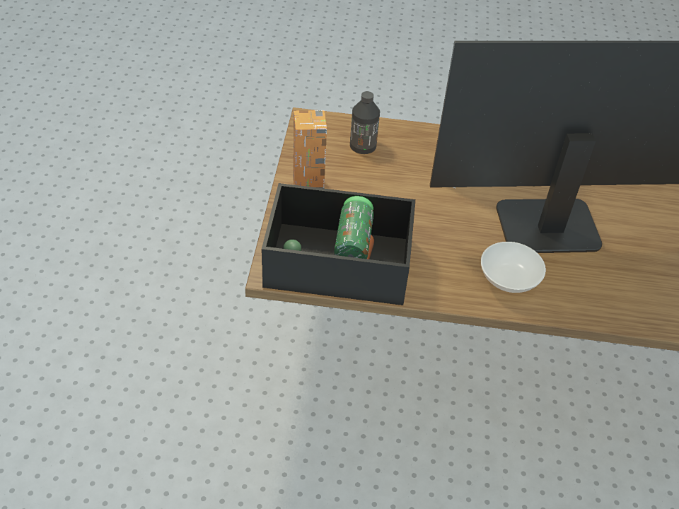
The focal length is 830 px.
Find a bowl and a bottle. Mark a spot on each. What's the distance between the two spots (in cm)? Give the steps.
Bowl: pixel (513, 266), depth ≈ 184.0 cm
Bottle: pixel (364, 124), depth ≈ 201.4 cm
Gap in the image plane ≈ 46.9 cm
Depth gap = 201.4 − 184.0 = 17.4 cm
Distance = √(gap in the image plane² + depth gap²) = √(46.9² + 17.4²) = 50.0 cm
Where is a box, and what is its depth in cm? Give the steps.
Location: (309, 148)
Edge pixels: (294, 149), (325, 149)
Span in pixels = 325 − 294 = 31 px
True span ≈ 7.1 cm
Distance from the camera = focal length × true span / span in pixels = 830 × 7.1 / 31 = 190.1 cm
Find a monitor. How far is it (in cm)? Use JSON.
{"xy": [558, 128], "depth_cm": 171.7}
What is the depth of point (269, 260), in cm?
170.4
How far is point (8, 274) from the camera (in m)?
2.633
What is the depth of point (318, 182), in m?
1.936
